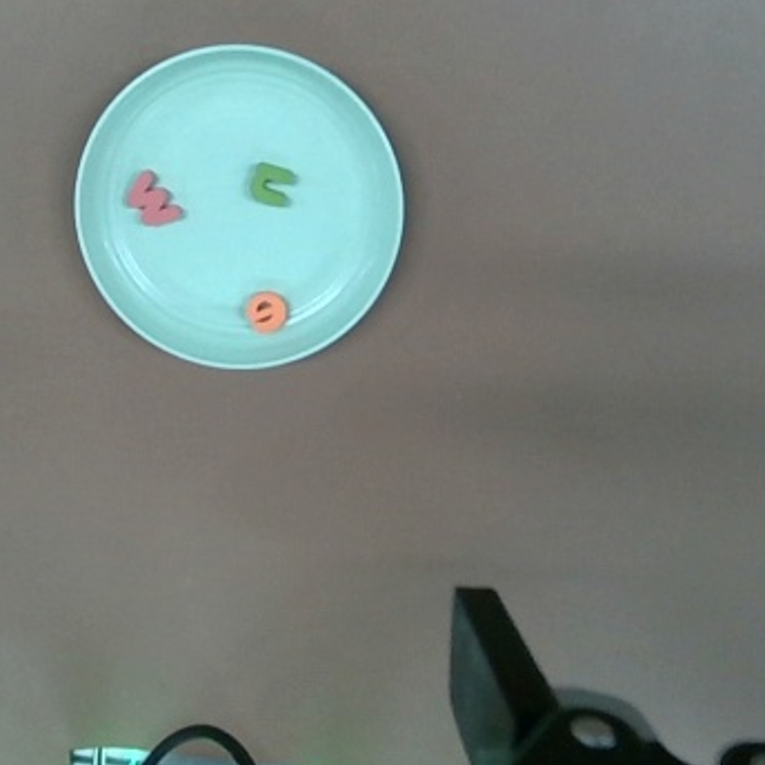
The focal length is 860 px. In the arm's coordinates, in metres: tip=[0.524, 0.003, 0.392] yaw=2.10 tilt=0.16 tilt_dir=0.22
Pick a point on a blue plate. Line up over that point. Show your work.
Blue plate: pixel (221, 116)
Going straight down, the gripper lands at: (269, 221)
Offset right in the picture: about -0.029 m
Offset up in the picture: about 0.066 m
Picture right, in the arm's axes = (cos(yaw), sin(yaw)) = (cos(2.10), sin(2.10)) = (-0.505, 0.863)
Picture up, in the arm's axes = (-sin(yaw), cos(yaw)) = (-0.863, -0.505)
Move = offset right * picture right + offset up * picture up = -0.029 * (-0.505, 0.863) + 0.066 * (-0.863, -0.505) = (-0.042, -0.058) m
Goal = tip + move = (0.524, 0.003) + (-0.042, -0.058) = (0.482, -0.055) m
Length of the move = sqrt((-0.042)^2 + (-0.058)^2) = 0.072 m
Lined up already (within 0.02 m)? 0.072 >= 0.02, so no
